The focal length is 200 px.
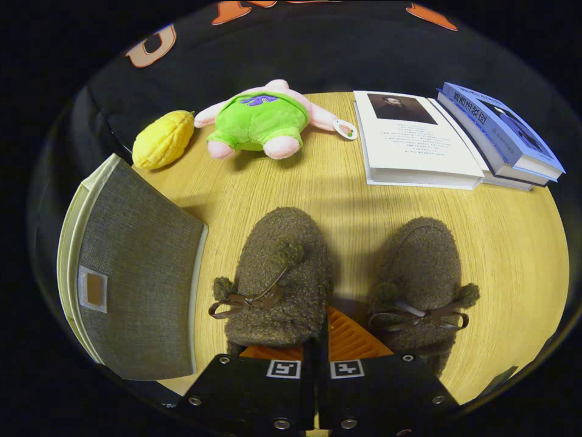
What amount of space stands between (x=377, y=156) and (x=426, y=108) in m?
0.216

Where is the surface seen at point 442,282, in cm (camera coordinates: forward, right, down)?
(9.9, 10.0, 4.9)

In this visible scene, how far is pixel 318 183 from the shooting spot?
26.1 cm

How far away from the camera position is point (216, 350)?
181 millimetres

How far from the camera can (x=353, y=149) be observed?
27.7cm

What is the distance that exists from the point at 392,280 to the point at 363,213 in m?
0.117

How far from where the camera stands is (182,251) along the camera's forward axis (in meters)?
0.213

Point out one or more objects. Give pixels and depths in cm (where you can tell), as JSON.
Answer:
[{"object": "white book", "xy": [417, 143], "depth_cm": 21.4}, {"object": "yellow corn toy", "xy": [163, 139], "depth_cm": 32.0}, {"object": "grey fabric storage box", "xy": [136, 272]}]

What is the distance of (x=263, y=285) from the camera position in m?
0.118

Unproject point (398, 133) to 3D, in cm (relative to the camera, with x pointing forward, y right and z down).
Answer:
(23.1, 14.9, -14.4)

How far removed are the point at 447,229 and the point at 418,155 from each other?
0.130 meters

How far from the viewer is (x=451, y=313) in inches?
3.19

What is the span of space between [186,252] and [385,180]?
10.65 inches

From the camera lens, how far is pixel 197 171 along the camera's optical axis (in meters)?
0.347

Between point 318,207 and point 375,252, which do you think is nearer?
point 375,252

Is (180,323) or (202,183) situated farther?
(202,183)

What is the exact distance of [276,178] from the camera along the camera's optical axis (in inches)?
11.19

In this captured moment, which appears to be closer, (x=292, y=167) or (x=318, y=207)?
(x=318, y=207)
